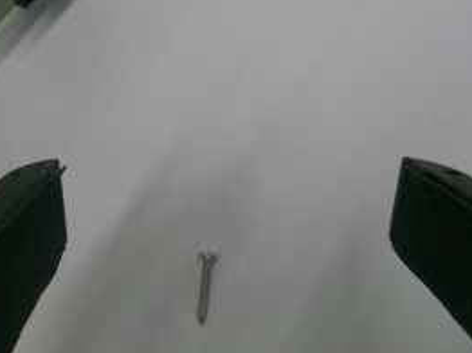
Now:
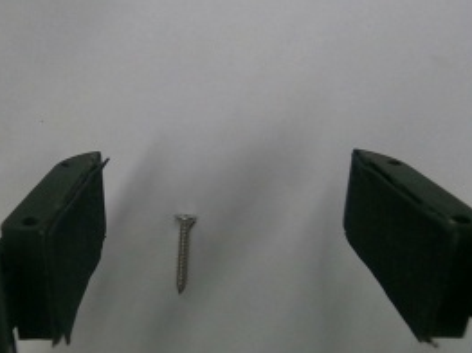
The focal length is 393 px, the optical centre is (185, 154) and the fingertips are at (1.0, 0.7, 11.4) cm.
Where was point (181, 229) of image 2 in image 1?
[204, 266]
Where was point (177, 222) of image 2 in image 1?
[200, 259]
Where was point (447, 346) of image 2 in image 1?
out of view
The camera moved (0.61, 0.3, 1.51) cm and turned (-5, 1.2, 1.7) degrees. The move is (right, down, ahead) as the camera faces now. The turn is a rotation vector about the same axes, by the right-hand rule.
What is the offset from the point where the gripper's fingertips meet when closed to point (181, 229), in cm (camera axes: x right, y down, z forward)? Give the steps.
In image 1: (204, 266)
Lens distortion: small, but the parallax is too slight for a reliable depth
Estimated depth ≈ 12.5 cm
Right of the camera = (x - centre x) · depth / focal length = (181 - 185) · 12.5 / 393 = -0.1 cm
Down from the camera = (y - centre y) · depth / focal length = (229 - 154) · 12.5 / 393 = 2.4 cm
Offset = (right, down, depth) - fingertips = (-0.1, 2.4, 12.5) - (1.0, 0.7, 11.4) = (-1.1, 1.7, 1.1) cm
Between the fingers? no
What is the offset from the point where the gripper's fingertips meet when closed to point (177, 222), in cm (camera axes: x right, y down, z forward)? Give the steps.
In image 1: (200, 259)
Lens distortion: small
Without the rotation = (200, 259) rotated by (5, -1.2, -1.7) degrees = (194, 223)
Disparity in x = 194 - 177 = 17 px
Pixels from centre = 194 - 185 = 9 px
Depth = (focal length · move right - pixels from centre · move ahead) / disparity = (393 · 0.61 - 9 · 1.51) / 17 = (239.73 - 13.59) / 17 = 226.14 / 17 = 13.3 cm
Right of the camera = (x - centre x) · depth / focal length = (177 - 185) · 13.3 / 393 = -0.3 cm
Down from the camera = (y - centre y) · depth / focal length = (222 - 154) · 13.3 / 393 = 2.3 cm
Offset = (right, down, depth) - fingertips = (-0.3, 2.3, 13.3) - (1.0, 0.7, 11.4) = (-1.3, 1.6, 1.9) cm
Between the fingers? no
